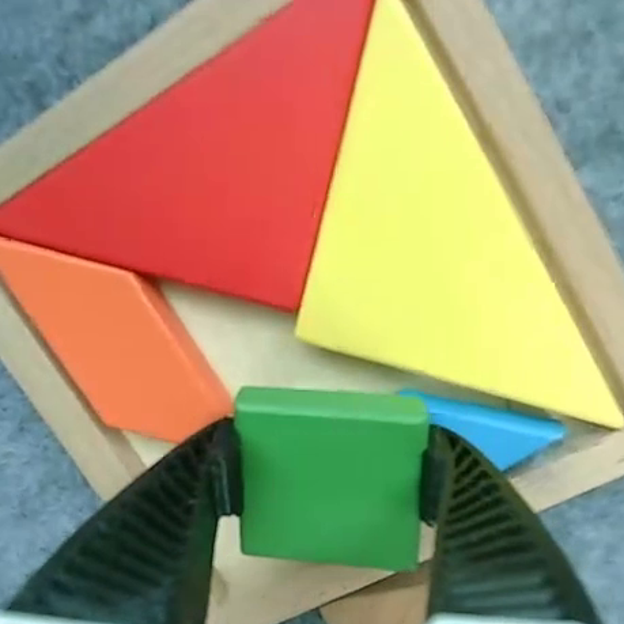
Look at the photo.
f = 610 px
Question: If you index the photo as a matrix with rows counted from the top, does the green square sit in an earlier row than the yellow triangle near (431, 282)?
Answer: no

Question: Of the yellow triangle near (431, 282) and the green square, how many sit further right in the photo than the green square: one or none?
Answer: one

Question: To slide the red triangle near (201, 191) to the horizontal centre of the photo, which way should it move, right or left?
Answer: right

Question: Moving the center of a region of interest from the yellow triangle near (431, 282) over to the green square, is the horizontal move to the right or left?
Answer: left

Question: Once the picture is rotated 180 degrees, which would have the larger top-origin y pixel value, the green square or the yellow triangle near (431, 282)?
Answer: the yellow triangle

